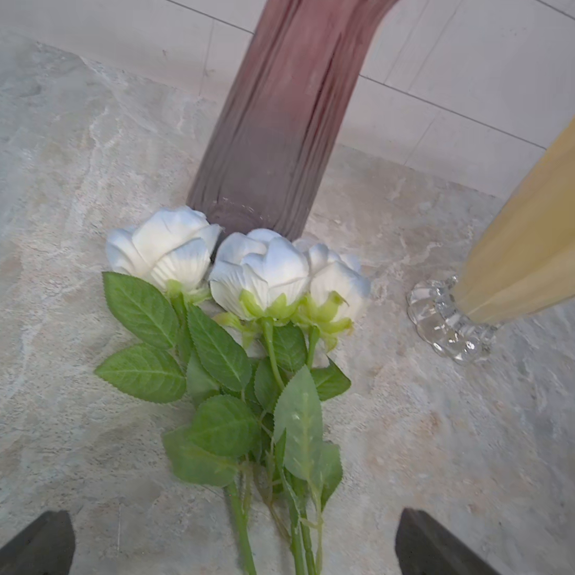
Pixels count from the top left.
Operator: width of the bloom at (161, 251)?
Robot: 5.6 cm.
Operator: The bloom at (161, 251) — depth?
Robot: 22.1 cm.
